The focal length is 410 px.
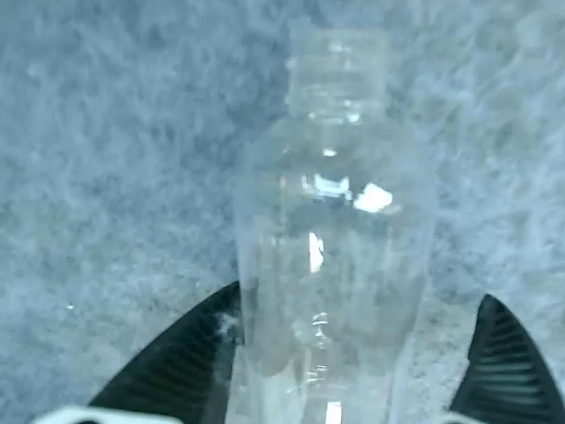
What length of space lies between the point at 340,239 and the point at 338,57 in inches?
1.68

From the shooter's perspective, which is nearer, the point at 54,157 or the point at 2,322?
the point at 54,157

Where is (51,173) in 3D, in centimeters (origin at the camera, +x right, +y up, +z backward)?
(-6.2, 1.0, -11.3)

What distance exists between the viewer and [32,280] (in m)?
0.131

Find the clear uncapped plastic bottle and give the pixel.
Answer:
(334, 224)

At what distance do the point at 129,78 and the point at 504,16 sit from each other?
8.4 centimetres

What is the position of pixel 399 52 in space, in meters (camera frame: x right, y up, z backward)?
(0.026, 0.035, -0.091)

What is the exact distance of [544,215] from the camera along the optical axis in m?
0.105

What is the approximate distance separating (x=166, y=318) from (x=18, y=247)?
0.158ft

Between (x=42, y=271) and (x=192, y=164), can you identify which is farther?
(x=42, y=271)

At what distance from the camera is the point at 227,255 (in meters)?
0.119

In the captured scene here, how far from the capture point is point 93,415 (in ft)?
0.235

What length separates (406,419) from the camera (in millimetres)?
144

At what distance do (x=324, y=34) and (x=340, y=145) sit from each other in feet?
0.080

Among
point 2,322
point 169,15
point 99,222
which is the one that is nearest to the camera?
point 169,15

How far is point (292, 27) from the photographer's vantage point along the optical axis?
91mm

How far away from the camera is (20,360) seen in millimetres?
147

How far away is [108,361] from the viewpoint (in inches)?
5.63
